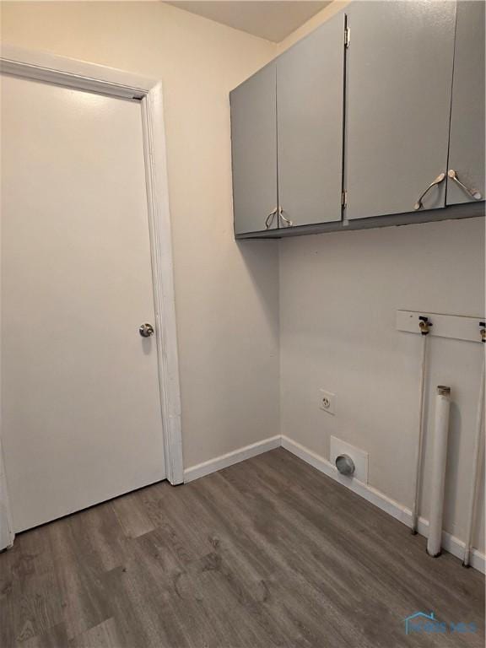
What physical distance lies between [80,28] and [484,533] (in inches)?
103

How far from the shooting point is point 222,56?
1.94 meters

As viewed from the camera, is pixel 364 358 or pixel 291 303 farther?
pixel 291 303

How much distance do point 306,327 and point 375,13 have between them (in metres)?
1.41

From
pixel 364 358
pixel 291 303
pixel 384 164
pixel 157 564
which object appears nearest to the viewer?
pixel 384 164

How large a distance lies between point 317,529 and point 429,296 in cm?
115

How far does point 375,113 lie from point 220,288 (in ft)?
3.71

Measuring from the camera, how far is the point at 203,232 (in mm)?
2012

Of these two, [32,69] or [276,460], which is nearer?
[32,69]

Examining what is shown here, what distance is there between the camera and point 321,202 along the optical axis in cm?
154

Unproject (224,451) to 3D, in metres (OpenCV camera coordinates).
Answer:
(-0.11, 0.77, 2.27)

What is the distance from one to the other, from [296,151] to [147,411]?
148cm

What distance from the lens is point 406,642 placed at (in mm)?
1213

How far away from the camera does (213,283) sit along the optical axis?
2.08 metres

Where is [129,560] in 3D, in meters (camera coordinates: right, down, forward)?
(-0.48, 1.00, 1.58)

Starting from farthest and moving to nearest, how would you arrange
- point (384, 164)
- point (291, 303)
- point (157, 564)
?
point (291, 303)
point (157, 564)
point (384, 164)

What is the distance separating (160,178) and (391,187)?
3.54 feet

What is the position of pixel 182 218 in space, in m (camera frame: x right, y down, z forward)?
(-0.31, -0.55, 1.93)

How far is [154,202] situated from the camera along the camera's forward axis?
1826 millimetres

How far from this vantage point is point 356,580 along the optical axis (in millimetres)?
1447

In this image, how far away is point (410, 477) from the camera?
5.58ft

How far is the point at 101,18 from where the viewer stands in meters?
1.62

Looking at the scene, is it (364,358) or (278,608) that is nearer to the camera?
(278,608)
